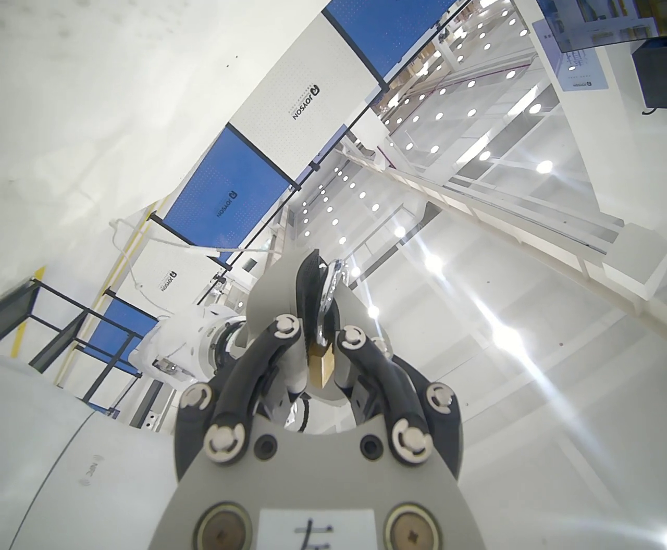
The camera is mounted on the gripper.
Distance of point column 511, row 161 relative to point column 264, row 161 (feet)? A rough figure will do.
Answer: 26 ft
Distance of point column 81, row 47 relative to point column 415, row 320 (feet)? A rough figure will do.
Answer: 28 ft
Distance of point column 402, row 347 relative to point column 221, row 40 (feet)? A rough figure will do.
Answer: 28 ft
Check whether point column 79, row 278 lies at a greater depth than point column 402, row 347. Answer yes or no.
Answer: no
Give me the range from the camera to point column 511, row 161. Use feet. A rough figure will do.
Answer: 23 ft
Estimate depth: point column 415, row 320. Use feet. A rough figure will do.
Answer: 26 ft
